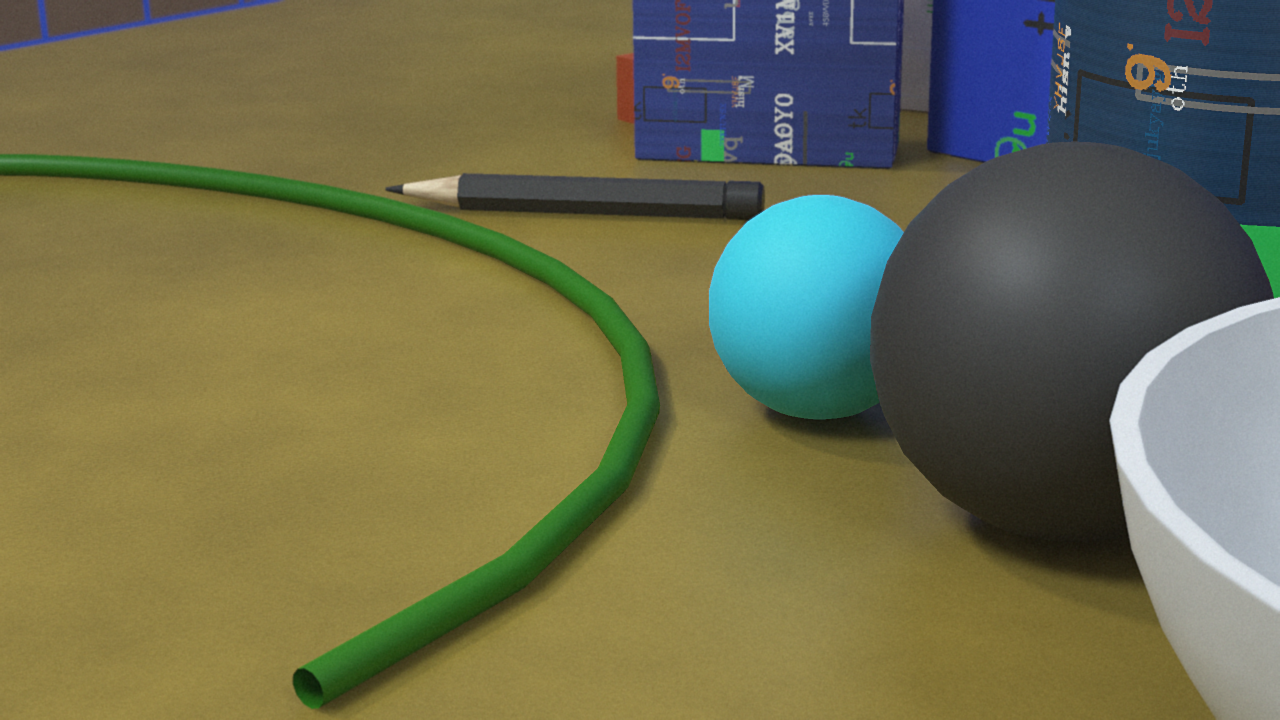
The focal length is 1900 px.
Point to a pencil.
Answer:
(593, 195)

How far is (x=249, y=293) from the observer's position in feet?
1.356

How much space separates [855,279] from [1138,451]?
4.68 inches

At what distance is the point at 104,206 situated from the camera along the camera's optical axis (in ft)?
1.577

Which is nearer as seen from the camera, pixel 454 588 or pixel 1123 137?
pixel 454 588

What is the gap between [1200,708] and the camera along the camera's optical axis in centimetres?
24.7

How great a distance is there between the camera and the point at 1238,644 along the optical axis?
0.178 meters

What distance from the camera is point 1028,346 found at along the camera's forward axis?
0.261 m

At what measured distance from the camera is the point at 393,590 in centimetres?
28.1

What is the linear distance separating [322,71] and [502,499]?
1.161ft

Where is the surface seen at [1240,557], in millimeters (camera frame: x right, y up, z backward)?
(75, -25, -236)

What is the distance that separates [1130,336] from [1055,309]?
0.011m

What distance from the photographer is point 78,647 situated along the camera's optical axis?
0.266 m

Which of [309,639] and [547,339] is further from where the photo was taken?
[547,339]

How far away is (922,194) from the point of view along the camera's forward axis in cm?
48.1

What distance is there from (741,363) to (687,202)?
0.136 metres

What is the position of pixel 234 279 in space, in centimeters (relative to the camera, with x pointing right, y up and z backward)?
(-9.0, 1.8, -42.3)

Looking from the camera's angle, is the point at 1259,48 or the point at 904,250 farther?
the point at 1259,48
